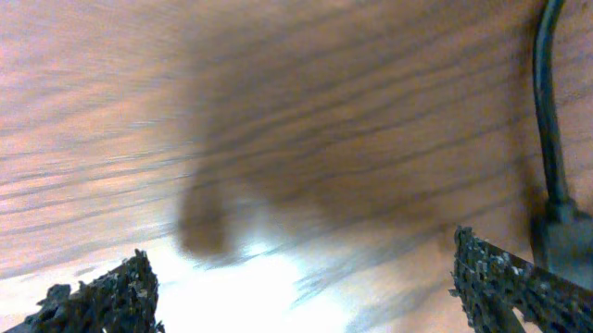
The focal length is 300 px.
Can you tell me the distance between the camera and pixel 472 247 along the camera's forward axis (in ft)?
0.288

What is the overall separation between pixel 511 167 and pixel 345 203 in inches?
2.32

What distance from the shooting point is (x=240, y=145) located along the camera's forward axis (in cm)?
11.1

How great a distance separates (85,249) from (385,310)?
121mm

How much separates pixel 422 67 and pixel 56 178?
0.144m

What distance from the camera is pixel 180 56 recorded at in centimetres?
10.8

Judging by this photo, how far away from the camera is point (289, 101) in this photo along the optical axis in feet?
0.351

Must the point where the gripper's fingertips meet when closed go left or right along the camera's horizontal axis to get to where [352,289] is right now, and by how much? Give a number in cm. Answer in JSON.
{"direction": "right", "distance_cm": 2.3}

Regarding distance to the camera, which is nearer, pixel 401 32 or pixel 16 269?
pixel 401 32

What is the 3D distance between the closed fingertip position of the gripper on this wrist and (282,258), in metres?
0.020

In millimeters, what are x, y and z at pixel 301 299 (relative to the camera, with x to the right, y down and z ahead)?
(3, 52, 116)

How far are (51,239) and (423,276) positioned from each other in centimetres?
14.8

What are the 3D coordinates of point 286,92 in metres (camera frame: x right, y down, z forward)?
(-0.002, -0.026, 0.107)

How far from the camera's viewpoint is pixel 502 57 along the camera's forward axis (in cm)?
10.0

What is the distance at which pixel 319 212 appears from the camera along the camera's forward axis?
11.1 centimetres

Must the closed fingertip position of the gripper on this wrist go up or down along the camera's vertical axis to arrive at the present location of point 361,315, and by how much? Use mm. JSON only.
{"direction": "down", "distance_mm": 23}

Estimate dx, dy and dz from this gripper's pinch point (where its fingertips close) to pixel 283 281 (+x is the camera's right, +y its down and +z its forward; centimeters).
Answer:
(-0.4, 1.0, 2.1)

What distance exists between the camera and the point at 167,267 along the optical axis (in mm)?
119

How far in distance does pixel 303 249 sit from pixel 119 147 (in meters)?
0.080

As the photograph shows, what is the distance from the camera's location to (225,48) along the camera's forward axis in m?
0.107

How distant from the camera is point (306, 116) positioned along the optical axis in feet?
0.352

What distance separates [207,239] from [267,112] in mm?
54

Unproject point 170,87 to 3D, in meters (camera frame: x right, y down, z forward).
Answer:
(-0.045, -0.029, 0.110)
